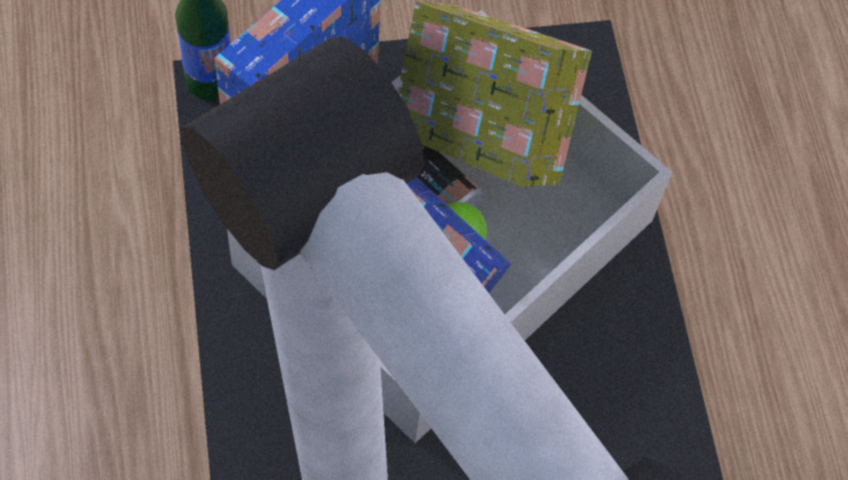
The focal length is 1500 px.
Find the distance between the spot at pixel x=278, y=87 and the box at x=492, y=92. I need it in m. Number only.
0.74

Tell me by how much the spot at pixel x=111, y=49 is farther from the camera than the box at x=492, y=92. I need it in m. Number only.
1.25

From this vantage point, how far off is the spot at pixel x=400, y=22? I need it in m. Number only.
2.94

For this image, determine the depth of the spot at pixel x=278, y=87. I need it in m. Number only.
0.90

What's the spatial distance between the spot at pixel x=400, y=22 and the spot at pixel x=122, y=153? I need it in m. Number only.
0.60

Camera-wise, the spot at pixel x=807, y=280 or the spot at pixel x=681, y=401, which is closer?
spot at pixel x=681, y=401

